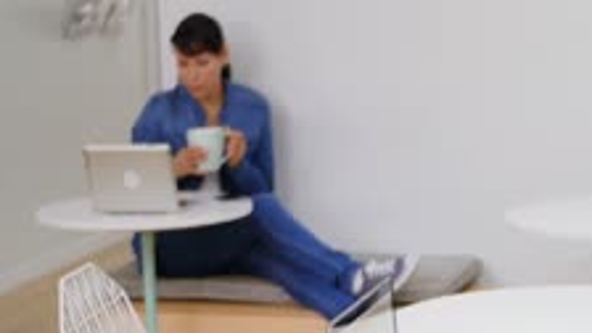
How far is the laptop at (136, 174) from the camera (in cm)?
494.9
